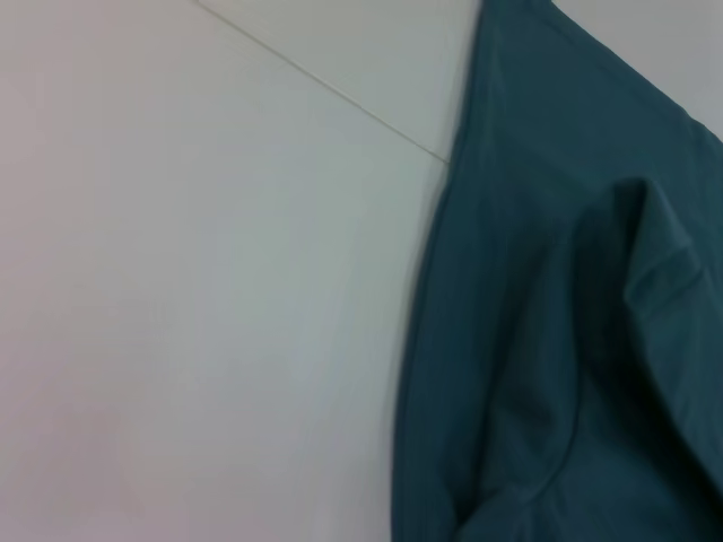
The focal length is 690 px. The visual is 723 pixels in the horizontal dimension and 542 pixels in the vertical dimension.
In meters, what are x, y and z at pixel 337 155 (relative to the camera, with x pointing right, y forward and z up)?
(-0.007, 0.275, 0.048)

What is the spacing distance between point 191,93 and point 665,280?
0.190 meters

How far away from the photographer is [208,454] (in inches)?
7.54

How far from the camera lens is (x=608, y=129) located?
15.95 inches

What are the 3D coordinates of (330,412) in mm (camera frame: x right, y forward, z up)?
(-7, 218, -43)

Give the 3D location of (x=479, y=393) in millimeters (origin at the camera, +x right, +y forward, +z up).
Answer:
(46, 251, -43)

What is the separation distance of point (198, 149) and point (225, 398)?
89mm

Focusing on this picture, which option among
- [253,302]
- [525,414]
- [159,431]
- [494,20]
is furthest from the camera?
[494,20]

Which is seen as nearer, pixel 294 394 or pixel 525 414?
pixel 294 394

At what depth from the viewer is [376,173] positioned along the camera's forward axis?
28.3 centimetres

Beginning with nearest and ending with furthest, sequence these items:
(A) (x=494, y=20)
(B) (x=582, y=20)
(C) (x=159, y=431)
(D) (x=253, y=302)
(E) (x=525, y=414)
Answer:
1. (C) (x=159, y=431)
2. (D) (x=253, y=302)
3. (E) (x=525, y=414)
4. (A) (x=494, y=20)
5. (B) (x=582, y=20)

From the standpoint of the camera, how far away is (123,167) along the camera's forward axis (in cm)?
22.0

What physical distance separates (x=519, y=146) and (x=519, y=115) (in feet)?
0.075

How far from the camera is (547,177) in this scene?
34.5cm

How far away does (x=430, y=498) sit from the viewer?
0.729 feet

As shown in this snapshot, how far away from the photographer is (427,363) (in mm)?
244

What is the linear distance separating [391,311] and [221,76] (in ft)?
0.360

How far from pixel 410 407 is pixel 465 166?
12.8 centimetres

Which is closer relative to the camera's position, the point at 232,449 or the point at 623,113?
the point at 232,449

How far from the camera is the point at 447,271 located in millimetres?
272

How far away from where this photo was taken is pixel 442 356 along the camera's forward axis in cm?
24.9

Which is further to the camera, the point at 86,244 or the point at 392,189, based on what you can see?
the point at 392,189

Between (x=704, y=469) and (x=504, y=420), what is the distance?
0.311 ft
